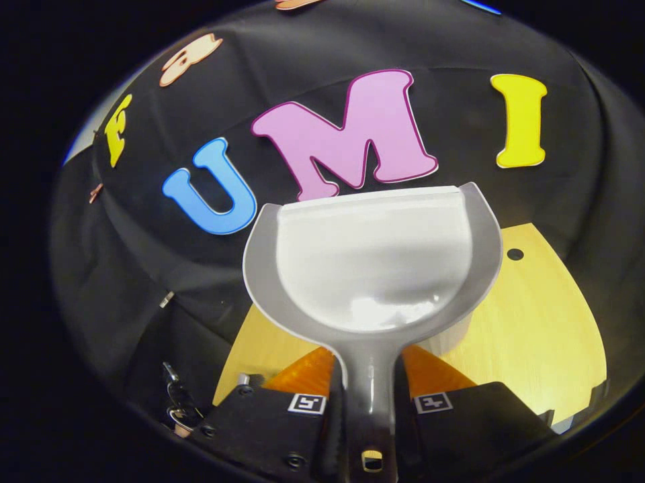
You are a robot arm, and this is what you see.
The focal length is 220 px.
I need to know which of pixel x=220, y=261 and the dustpan located at x=370, y=268 is farther from the camera. Use a full sentence.
Answer:
Of the pair pixel x=220, y=261 and the dustpan located at x=370, y=268, the one farther out is pixel x=220, y=261.
I need to know which of pixel x=311, y=222 and pixel x=455, y=302 is farther from the camera. Use a full sentence.
Answer:
Of the pair pixel x=311, y=222 and pixel x=455, y=302, the one farther out is pixel x=311, y=222.
I need to know which of pixel x=299, y=369 and pixel x=387, y=181 is farther from the camera. Use a full sentence.
Answer:
Of the pair pixel x=299, y=369 and pixel x=387, y=181, the one farther out is pixel x=387, y=181.
